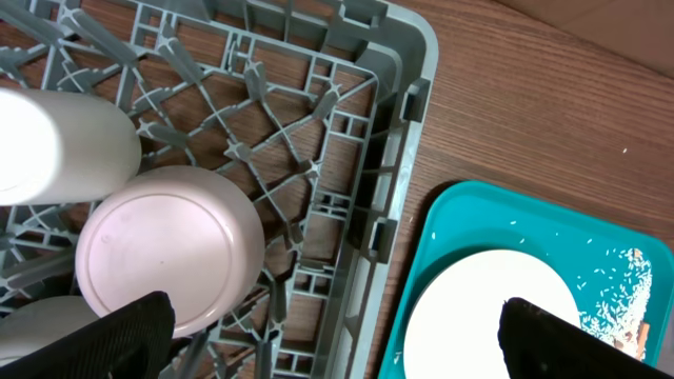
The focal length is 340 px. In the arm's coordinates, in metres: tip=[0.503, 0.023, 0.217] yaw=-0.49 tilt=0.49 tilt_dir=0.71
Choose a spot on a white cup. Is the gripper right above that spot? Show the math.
White cup: pixel (68, 138)
Spot straight below the gripper: (290, 228)
Offset right in the picture: about -0.121 m
Offset up in the picture: about 0.058 m
Picture right, in the arm's axes = (cos(yaw), sin(yaw)) = (cos(-0.49), sin(-0.49)) = (0.882, -0.471)
Picture up, in the arm's axes = (-sin(yaw), cos(yaw)) = (0.471, 0.882)
Move = offset right * picture right + offset up * picture up = -0.121 * (0.882, -0.471) + 0.058 * (0.471, 0.882) = (-0.079, 0.108) m
Target = tip + move = (0.503, 0.023) + (-0.079, 0.108) = (0.424, 0.131) m
Length of the move = sqrt((-0.079)^2 + 0.108^2) = 0.134 m
Lined up (within 0.02 m)? 0.134 >= 0.02, so no
